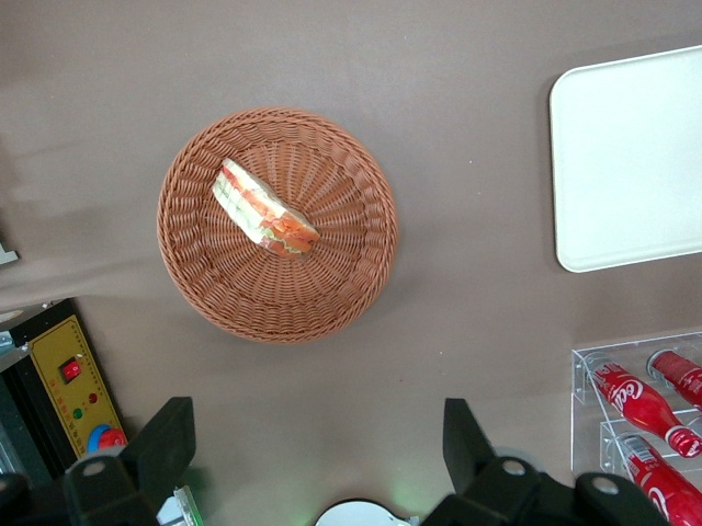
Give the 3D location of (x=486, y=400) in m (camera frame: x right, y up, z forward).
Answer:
(0.203, -0.203, 0.652)

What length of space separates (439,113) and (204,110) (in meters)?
0.294

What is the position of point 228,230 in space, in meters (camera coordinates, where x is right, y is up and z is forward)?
(-0.165, 0.050, 0.560)

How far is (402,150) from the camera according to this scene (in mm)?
547

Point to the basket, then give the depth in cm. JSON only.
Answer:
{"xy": [202, 278], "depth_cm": 55.7}

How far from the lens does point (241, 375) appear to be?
2.072ft

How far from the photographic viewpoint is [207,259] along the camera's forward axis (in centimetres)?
56.7

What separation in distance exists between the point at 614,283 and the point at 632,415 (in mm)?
181

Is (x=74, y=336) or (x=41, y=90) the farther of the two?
(x=74, y=336)

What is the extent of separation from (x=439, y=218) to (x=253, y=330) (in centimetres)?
28.6

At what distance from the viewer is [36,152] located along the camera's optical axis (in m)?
0.540

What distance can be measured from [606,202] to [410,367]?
1.160ft

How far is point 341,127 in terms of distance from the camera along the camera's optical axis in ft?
1.764

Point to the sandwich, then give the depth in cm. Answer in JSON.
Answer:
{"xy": [263, 208], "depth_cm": 45.8}

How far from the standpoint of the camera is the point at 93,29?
1.650 ft

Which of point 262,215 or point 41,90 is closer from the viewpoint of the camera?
point 262,215

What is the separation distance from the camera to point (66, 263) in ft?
1.905

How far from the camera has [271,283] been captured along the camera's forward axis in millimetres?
579

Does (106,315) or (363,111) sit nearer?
(363,111)
